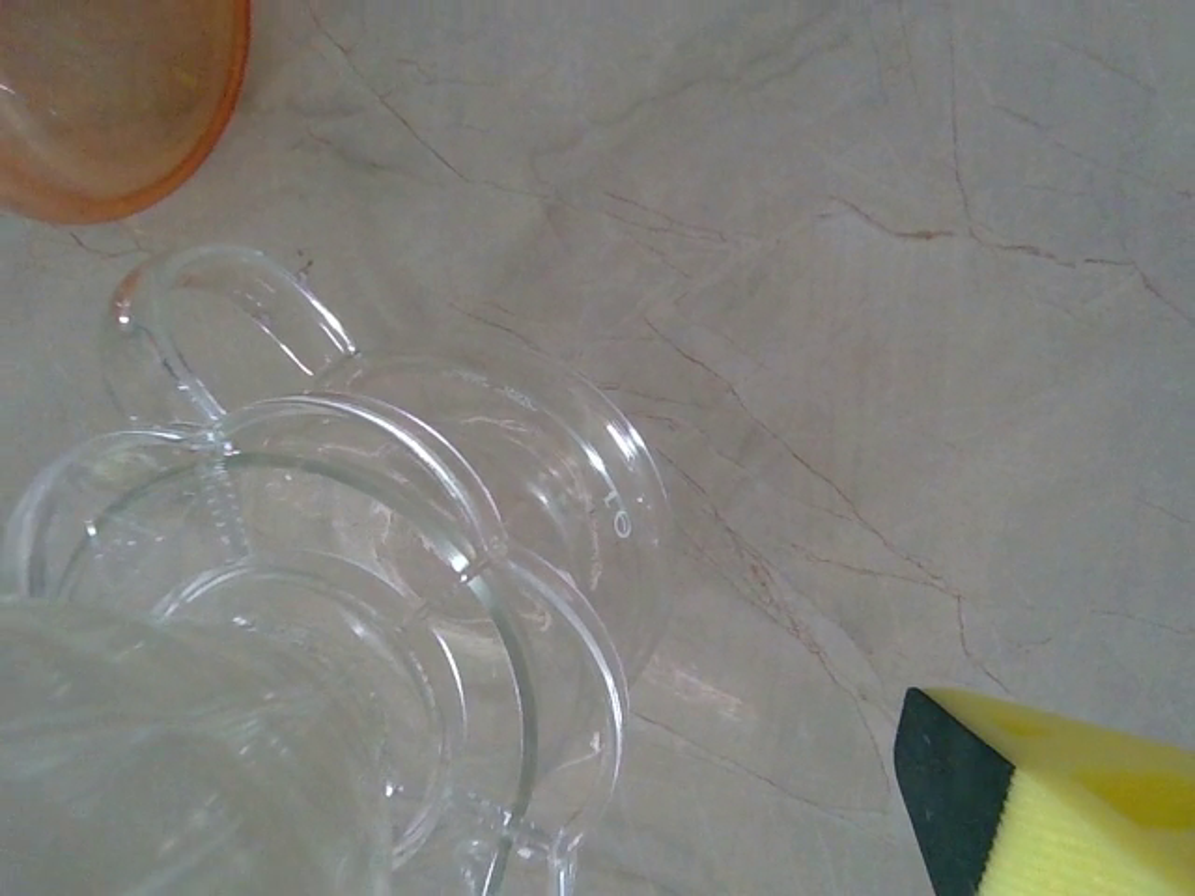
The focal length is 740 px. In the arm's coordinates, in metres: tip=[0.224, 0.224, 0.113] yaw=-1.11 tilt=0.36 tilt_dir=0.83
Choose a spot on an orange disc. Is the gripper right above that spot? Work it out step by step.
Orange disc: pixel (114, 75)
Spot straight below the gripper: (650, 537)
Error right in the picture ≈ -0.143 m
Error up in the picture ≈ 0.123 m
Picture right, in the arm's axes = (cos(yaw), sin(yaw)) = (cos(-1.11), sin(-1.11)) = (0.445, -0.896)
Picture up, in the arm's axes = (-sin(yaw), cos(yaw)) = (0.896, 0.445)
Move = error right × picture right + error up × picture up = -0.143 × (0.445, -0.896) + 0.123 × (0.896, 0.445) = (0.047, 0.183) m
New position = tip + move = (0.224, 0.224) + (0.047, 0.183) = (0.271, 0.407) m
Distance to move = √(0.047² + 0.183²) = 0.189 m
Lined up (within 0.02 m)? 0.189 ≥ 0.02, so no
